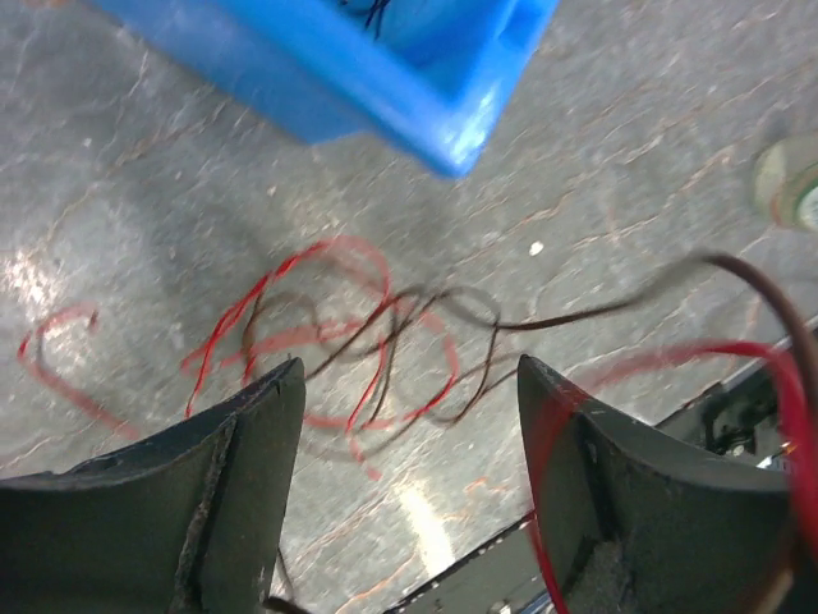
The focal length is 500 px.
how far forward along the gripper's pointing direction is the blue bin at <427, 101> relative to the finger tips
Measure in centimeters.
1.6cm
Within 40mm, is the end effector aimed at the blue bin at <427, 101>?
No
